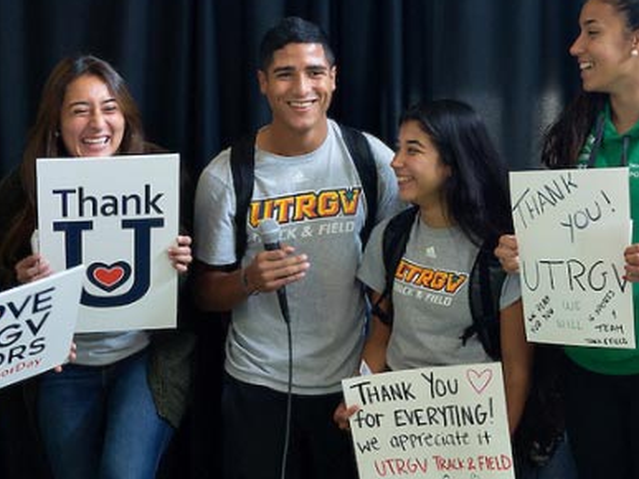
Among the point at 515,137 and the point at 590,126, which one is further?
the point at 515,137

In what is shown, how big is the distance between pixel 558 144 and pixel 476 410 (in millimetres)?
614

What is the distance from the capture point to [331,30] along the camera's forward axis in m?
3.23

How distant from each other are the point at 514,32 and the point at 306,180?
0.75 metres

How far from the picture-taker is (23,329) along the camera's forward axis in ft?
8.27

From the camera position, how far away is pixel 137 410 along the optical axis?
280 cm

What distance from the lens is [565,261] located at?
2542mm

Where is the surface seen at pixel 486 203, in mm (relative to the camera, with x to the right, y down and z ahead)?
(362, -77, 2717)

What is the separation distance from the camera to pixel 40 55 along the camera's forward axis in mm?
3289

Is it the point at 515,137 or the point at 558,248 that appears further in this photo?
the point at 515,137

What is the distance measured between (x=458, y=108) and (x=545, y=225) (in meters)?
0.37

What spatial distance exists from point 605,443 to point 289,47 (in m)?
1.10

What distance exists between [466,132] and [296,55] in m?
0.42

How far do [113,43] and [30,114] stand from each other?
11.8 inches

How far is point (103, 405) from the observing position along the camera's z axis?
286 cm

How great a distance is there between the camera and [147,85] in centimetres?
328

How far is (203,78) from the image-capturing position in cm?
321

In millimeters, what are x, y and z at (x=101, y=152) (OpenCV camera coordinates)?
(-498, -198, 2821)

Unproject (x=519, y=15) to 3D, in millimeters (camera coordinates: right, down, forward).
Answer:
(504, -565, 3163)

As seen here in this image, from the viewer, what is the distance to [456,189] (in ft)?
8.88
